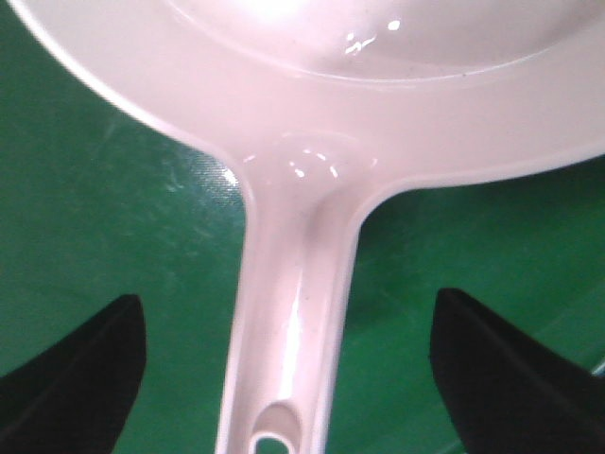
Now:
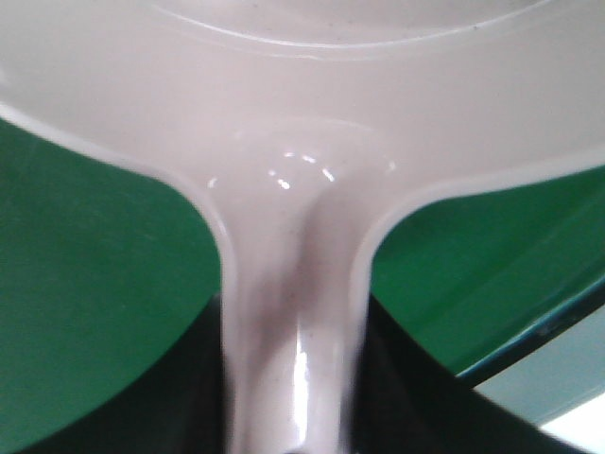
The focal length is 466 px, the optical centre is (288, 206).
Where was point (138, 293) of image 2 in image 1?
[184, 298]
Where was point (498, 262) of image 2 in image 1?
[574, 275]
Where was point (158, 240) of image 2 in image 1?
[213, 237]
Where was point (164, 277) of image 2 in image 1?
[213, 280]
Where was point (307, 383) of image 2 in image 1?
moved
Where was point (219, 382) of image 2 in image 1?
on the gripper
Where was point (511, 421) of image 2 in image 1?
on the gripper
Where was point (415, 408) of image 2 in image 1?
on the gripper
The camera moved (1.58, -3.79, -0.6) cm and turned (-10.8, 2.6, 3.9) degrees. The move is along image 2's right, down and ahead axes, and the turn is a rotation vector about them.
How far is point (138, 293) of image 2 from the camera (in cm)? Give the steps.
Match in image 1: (184, 298)
Lens distortion: small
Without the rotation = (184, 298) rotated by (10.8, -2.6, -3.9) degrees = (167, 217)
Parallax in y = 217 - 293 = -76 px
Pixels from centre = 217 - 206 = 11 px
Depth = (focal length × move down - pixels from centre × move ahead) / parallax = (466 × (-3.79) - 11 × (-0.6)) / (-76) = (-1766.14 - (-6.6)) / (-76) = -1759.54 / (-76) = 23.2 cm
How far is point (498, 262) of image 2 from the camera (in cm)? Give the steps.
Match in image 1: (574, 275)
Lens distortion: small
Without the rotation = (574, 275) rotated by (10.8, -2.6, -3.9) degrees = (545, 168)
Parallax in y = 168 - 262 = -94 px
Pixels from centre = 168 - 206 = -38 px
Depth = (focal length × move down - pixels from centre × move ahead) / parallax = (466 × (-3.79) - (-38) × (-0.6)) / (-94) = (-1766.14 - 22.8) / (-94) = -1788.94 / (-94) = 19.0 cm
